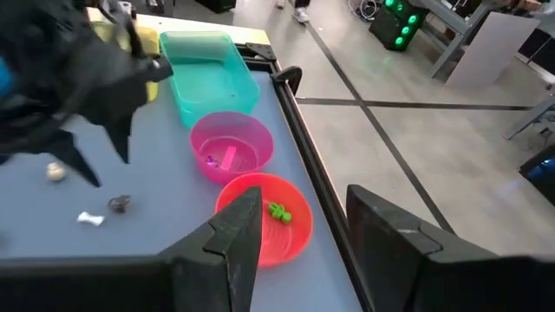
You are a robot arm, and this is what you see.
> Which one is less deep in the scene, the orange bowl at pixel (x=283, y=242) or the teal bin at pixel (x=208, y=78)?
orange bowl
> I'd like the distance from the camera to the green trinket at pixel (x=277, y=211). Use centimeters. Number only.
37.8
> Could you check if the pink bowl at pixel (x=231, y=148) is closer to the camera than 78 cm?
Yes.
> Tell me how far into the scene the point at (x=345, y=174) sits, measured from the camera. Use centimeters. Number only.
163.8
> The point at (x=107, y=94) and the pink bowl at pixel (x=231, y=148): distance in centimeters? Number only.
25.7
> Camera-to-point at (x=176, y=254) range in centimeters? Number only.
5.9
